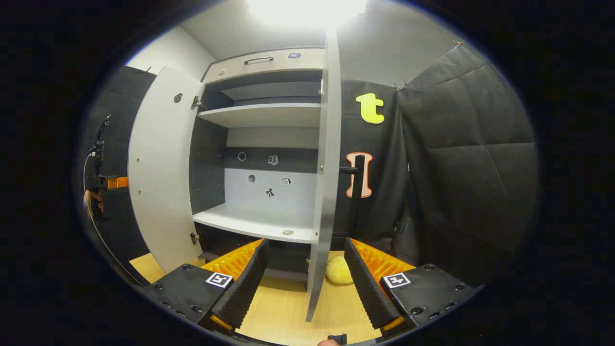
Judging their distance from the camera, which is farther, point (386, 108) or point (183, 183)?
point (386, 108)

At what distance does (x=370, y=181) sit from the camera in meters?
0.450

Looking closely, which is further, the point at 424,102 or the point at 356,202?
the point at 356,202

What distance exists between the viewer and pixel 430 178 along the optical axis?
11.78 inches

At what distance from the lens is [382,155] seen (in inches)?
17.43

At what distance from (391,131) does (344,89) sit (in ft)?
0.753

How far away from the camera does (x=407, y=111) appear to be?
1.224ft

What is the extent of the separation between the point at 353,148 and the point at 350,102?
0.609 ft

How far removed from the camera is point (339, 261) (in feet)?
0.927

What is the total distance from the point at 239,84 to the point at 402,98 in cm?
51.9

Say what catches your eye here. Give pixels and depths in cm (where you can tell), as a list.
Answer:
- shoe cabinet [268, 144]
- floor [283, 313]
- yellow ball [338, 270]: 25.7 cm

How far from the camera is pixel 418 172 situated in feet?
1.160

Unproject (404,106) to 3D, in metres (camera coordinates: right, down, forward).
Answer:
(0.312, -0.259, 0.382)

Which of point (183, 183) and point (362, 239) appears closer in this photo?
point (183, 183)

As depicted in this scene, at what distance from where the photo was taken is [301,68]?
277 mm

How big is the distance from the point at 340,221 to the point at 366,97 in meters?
0.482

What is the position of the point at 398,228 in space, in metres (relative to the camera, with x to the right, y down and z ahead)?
(0.288, 0.188, 0.410)

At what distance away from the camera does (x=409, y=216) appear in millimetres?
387
